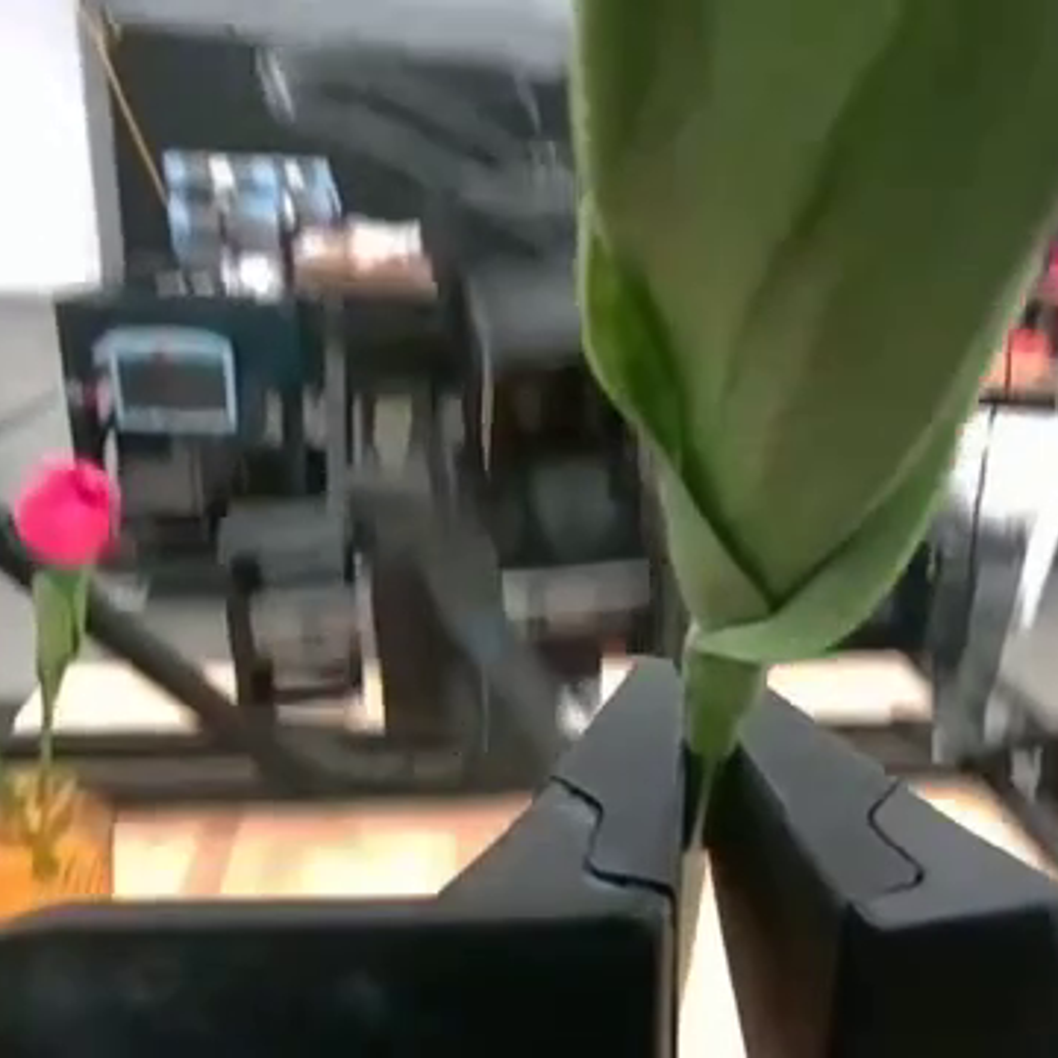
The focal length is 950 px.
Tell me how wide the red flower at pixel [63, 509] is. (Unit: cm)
The red flower at pixel [63, 509]: about 3.5 centimeters.
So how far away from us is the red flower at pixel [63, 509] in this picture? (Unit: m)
Approximately 0.339 meters.
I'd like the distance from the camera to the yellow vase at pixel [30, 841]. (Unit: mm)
That's 477 millimeters.
